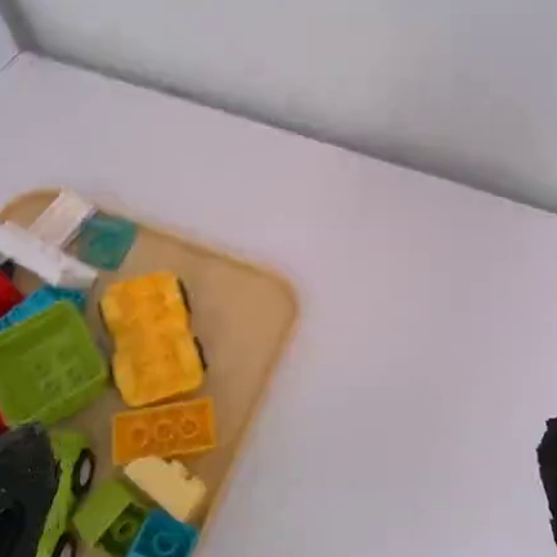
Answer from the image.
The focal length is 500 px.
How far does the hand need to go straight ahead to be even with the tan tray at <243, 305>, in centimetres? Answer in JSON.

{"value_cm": 27.0}

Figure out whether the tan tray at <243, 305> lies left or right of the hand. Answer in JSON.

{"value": "left"}

